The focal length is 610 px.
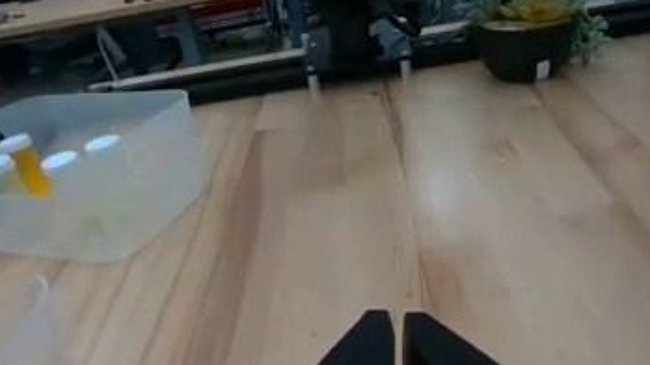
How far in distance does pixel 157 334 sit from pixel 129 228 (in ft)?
0.345

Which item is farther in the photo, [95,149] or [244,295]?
[95,149]

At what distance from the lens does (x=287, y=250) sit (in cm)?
41.9

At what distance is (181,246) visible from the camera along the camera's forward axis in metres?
0.447

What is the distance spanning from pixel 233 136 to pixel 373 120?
14.5cm

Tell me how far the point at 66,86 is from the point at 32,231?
3663 millimetres

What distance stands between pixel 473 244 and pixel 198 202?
0.240 metres

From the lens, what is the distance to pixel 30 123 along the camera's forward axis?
1.771 feet

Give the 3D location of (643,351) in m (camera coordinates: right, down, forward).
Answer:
(0.155, 0.082, 0.279)

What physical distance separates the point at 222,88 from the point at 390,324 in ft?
2.273

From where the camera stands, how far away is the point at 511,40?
1.999ft

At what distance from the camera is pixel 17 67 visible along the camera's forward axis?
430.7 cm

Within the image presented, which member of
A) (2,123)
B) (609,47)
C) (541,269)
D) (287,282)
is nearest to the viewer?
(541,269)

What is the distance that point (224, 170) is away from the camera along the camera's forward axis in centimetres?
56.3

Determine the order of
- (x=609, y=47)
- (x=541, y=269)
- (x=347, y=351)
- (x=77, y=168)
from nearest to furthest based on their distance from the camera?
(x=347, y=351) → (x=541, y=269) → (x=77, y=168) → (x=609, y=47)

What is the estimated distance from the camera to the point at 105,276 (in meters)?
0.426

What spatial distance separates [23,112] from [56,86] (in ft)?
11.906

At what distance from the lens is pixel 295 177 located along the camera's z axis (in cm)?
52.1

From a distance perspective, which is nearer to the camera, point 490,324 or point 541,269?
point 490,324

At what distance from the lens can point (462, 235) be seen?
395 millimetres

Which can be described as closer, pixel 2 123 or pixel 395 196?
pixel 395 196

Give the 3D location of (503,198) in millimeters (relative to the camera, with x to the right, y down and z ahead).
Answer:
(129, 12, 431)

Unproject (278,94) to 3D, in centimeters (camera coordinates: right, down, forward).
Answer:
(-5.5, -10.4, 74.2)
